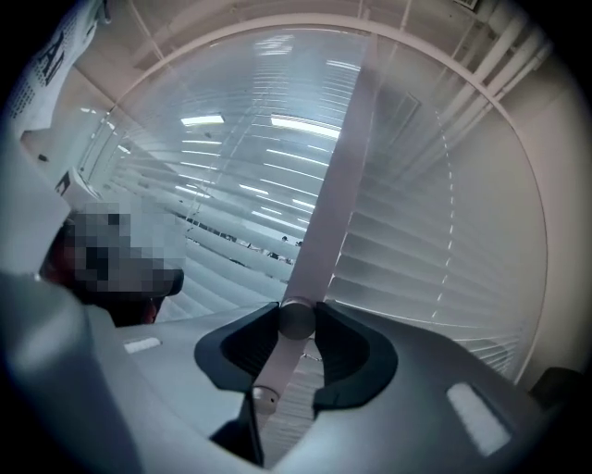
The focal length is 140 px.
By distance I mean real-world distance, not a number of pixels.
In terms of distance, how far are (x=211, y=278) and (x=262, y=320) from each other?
0.109m

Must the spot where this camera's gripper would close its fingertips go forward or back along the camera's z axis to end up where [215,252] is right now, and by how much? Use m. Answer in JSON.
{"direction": "forward", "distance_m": 0.049}

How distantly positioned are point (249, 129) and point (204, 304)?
0.259 m

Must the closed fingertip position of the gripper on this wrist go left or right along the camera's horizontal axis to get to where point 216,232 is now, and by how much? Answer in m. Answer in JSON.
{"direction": "left", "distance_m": 0.093}

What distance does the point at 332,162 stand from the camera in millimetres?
116

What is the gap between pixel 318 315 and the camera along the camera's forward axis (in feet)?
0.306

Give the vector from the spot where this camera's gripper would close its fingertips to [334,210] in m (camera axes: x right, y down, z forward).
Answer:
(0.039, -0.074, 0.009)

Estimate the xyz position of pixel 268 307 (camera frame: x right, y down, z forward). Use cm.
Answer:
(-2.0, 5.1, 9.1)

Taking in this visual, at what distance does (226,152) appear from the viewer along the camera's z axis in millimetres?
179

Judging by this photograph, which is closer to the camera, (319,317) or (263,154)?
(319,317)

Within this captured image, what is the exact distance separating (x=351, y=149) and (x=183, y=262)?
0.240m

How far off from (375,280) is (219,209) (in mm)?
205

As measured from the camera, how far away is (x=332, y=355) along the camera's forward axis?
0.071 meters

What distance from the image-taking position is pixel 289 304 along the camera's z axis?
98 mm

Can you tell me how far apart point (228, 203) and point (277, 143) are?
0.348 ft

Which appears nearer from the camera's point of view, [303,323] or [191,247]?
[303,323]

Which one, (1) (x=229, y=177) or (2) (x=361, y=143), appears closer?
(2) (x=361, y=143)

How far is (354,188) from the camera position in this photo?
11.5 centimetres

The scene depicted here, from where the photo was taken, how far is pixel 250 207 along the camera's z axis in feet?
0.539

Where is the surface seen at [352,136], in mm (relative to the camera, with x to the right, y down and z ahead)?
(56, -99, 118)

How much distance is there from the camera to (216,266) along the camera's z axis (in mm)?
152

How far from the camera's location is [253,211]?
0.164 metres

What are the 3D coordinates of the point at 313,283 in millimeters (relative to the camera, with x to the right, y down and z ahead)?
(14, 43, 117)

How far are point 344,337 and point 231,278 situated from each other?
0.132 metres

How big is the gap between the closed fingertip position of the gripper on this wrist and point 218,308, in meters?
0.102
